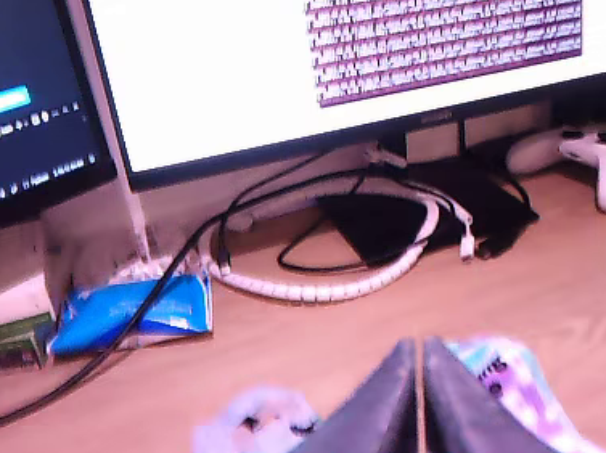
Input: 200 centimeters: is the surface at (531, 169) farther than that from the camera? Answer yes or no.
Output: no
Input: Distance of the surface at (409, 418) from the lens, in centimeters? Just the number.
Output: 11.3
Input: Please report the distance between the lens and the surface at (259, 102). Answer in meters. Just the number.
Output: 0.595
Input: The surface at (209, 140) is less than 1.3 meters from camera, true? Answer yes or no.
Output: yes
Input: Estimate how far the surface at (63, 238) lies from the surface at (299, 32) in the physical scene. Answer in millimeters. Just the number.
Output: 292
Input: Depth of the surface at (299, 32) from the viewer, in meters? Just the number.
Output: 0.582
